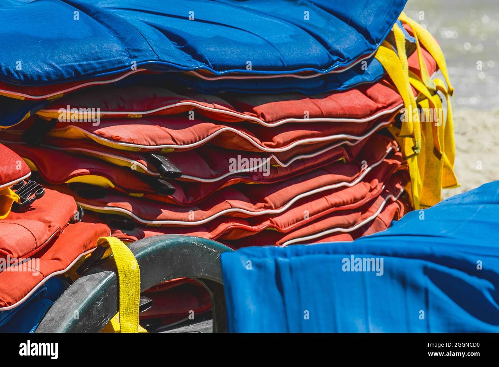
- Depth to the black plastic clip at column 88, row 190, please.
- approximately 1.41 m
